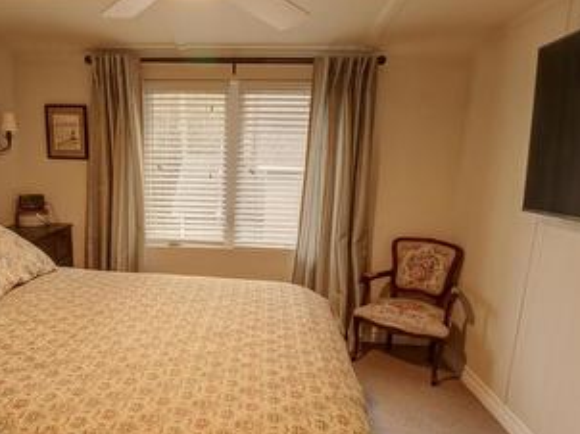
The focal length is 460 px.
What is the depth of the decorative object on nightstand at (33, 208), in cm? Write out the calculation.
Edge pixels: (15, 210), (50, 210)
Physical size ≈ 27.0 cm
Apparent size = 50 - 15 = 35 px
Depth = focal length · physical size / apparent size = 460 · 27.0 / 35 = 354.9 cm
